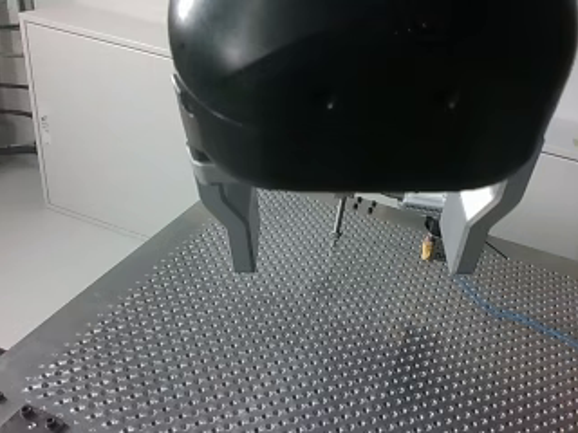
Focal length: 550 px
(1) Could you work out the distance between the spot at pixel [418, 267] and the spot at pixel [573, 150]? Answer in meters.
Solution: 0.732 meters
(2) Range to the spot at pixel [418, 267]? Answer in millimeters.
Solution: 891 millimeters
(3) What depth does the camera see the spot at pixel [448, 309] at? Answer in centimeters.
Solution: 80.5 centimeters
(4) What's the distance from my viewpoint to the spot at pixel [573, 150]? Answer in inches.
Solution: 53.6 inches
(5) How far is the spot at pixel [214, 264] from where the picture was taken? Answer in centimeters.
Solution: 83.0 centimeters
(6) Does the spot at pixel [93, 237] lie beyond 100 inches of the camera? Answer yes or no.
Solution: no
